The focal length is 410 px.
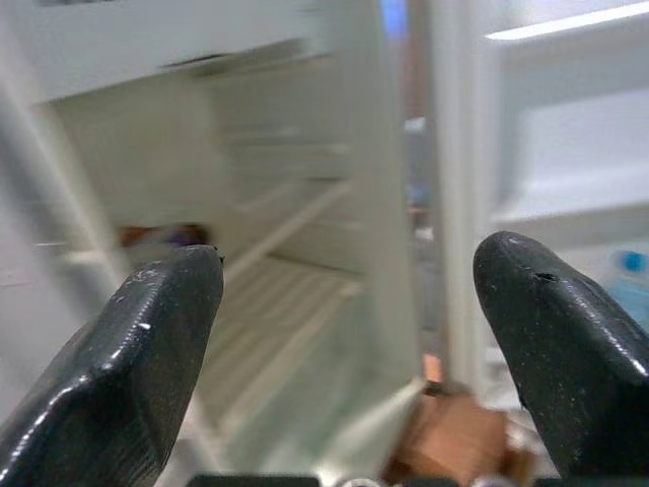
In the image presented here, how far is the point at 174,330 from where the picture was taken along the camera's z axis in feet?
0.240

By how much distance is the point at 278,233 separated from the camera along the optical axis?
51.0cm

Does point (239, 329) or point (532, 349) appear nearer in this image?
point (532, 349)

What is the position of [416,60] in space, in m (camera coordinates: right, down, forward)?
(0.102, -0.214, 0.478)

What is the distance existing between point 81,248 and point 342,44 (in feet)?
1.343

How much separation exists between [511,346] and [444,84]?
1.420 feet

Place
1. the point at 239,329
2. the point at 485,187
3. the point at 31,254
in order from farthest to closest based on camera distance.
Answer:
1. the point at 239,329
2. the point at 485,187
3. the point at 31,254

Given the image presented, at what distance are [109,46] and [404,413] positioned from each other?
2.252ft

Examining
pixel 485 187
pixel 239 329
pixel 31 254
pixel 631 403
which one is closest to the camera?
pixel 631 403

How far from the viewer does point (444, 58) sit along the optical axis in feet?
1.460

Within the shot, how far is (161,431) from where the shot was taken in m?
0.070

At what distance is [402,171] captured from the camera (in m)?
0.565

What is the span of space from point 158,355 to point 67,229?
0.653 ft

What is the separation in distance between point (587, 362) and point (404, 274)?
60.3 centimetres

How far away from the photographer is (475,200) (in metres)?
0.476

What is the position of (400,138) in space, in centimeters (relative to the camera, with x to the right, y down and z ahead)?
(9.3, -13.9, 54.0)

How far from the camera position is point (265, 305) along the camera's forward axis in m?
0.649

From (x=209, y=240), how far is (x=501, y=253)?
16.69 inches

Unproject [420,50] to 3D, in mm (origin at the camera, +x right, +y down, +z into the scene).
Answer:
(104, -222, 468)

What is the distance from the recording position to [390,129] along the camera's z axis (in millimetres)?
542

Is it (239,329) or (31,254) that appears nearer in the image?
(31,254)

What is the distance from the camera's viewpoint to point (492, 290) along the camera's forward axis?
3.71 inches

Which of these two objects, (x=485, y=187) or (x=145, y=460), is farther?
(x=485, y=187)
